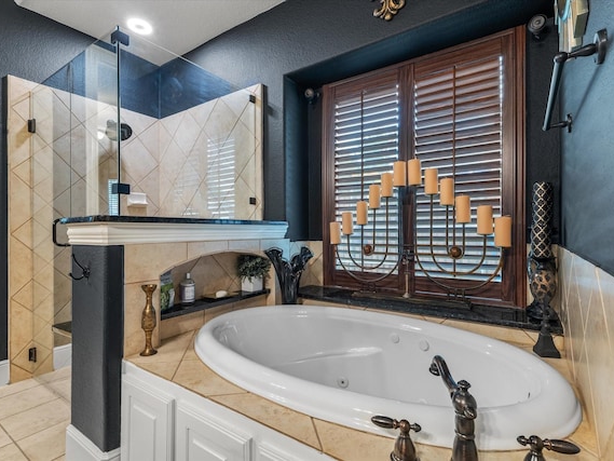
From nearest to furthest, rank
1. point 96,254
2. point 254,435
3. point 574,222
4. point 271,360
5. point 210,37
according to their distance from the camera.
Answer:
point 254,435 → point 574,222 → point 96,254 → point 271,360 → point 210,37

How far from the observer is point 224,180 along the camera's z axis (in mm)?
2514

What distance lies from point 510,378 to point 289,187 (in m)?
1.63

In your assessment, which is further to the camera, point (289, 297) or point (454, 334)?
point (289, 297)

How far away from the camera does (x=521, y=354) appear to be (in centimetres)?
122

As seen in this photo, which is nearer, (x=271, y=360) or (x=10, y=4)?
(x=271, y=360)

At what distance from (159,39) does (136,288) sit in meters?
2.20

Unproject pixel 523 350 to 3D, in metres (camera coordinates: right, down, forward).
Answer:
(0.84, 0.47, 1.29)

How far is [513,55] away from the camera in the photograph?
1755 millimetres

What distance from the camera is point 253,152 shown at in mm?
2399

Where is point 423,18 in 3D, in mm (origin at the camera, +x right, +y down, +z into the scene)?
(609, -1109, 1726)

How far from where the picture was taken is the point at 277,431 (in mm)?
862

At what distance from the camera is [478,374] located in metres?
1.37

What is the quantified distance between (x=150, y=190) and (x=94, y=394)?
5.74ft

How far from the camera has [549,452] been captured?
0.74 meters

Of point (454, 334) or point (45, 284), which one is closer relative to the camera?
point (454, 334)

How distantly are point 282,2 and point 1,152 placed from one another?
215 cm

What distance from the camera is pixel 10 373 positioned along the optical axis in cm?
217

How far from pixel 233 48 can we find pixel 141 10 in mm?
662

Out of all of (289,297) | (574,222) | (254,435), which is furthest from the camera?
(289,297)

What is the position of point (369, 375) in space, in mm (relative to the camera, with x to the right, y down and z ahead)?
(324, 752, 1705)

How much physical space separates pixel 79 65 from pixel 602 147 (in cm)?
281

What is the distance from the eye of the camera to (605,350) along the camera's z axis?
0.65 meters
